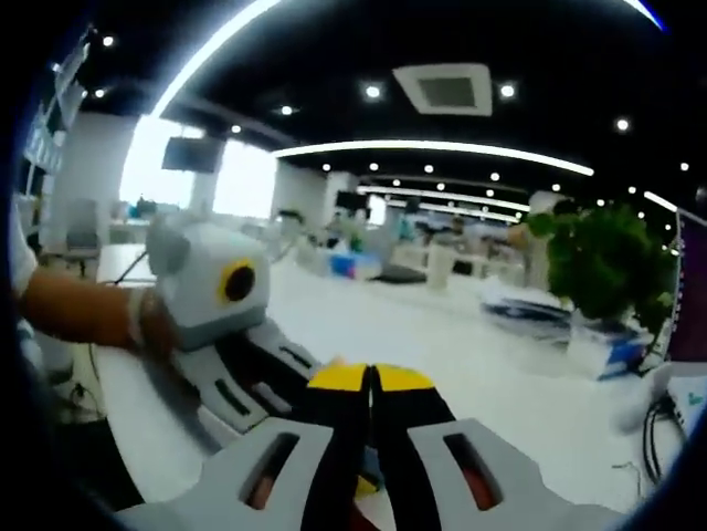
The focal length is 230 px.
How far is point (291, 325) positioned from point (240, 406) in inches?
8.50

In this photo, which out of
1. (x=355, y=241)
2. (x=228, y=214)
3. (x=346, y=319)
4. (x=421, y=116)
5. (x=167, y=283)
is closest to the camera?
(x=167, y=283)

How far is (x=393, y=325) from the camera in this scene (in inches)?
14.05

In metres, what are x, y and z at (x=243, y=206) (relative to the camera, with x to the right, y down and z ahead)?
(-2.598, -1.078, 4.387)

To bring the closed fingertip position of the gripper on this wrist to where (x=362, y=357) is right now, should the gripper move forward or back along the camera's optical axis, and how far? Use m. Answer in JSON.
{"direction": "forward", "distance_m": 0.119}

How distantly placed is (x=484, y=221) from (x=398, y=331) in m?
5.43

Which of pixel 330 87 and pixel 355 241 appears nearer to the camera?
pixel 355 241

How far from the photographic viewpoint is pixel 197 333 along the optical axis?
0.324 feet

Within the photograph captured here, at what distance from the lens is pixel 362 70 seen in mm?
2155

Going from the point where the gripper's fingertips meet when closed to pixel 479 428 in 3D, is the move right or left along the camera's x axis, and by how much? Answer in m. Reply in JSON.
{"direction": "right", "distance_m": 0.022}

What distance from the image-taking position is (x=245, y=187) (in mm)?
4379

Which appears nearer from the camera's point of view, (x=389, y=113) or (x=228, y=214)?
(x=389, y=113)

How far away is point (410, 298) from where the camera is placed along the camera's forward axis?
538 millimetres

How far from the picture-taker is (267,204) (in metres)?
4.94

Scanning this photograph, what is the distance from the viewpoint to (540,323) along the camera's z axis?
0.39 metres

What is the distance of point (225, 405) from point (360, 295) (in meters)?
0.42

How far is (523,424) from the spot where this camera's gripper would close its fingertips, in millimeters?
155

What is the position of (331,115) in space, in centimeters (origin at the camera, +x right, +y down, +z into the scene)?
(-58.5, -238.2, 340.3)

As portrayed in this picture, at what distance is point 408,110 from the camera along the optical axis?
2.93 meters

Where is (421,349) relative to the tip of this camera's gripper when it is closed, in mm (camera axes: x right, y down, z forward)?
(60, 64, 157)

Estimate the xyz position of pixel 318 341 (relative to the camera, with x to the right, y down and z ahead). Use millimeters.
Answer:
(-59, 102, 269)

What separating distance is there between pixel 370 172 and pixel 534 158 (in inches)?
148.65

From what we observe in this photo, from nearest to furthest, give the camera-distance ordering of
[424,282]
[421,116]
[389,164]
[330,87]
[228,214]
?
1. [424,282]
2. [330,87]
3. [421,116]
4. [228,214]
5. [389,164]

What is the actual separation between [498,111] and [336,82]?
7.227ft

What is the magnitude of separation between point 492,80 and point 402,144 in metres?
2.21

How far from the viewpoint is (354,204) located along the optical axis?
4.18 metres

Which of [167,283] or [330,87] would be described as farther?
[330,87]
